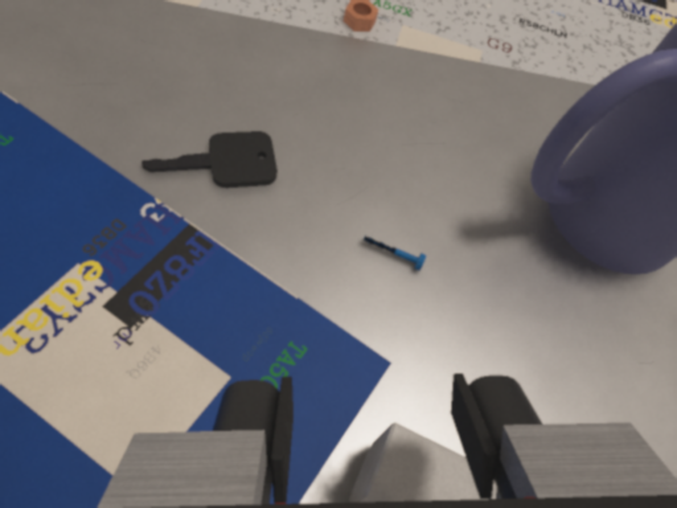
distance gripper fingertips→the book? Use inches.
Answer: 3.6
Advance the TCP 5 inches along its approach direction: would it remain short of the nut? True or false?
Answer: true
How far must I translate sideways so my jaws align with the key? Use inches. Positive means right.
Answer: -2.1
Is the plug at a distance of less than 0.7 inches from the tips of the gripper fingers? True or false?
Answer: false
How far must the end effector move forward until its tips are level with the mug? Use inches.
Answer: 4.0
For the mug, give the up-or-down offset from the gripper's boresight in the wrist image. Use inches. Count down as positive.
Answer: -1.3
